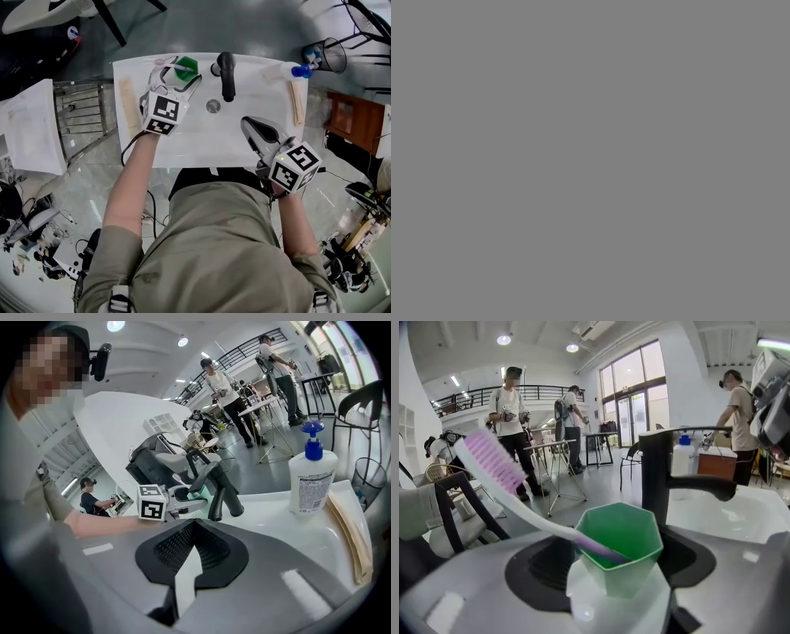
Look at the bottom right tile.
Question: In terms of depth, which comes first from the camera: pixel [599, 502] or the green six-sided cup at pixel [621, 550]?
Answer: The green six-sided cup at pixel [621, 550].

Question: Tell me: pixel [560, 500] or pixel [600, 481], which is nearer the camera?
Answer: Pixel [560, 500].

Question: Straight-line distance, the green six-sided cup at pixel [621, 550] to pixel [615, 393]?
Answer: 588 cm.

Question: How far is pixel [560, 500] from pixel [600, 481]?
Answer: 69 cm.

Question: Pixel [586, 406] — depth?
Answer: 558 cm.

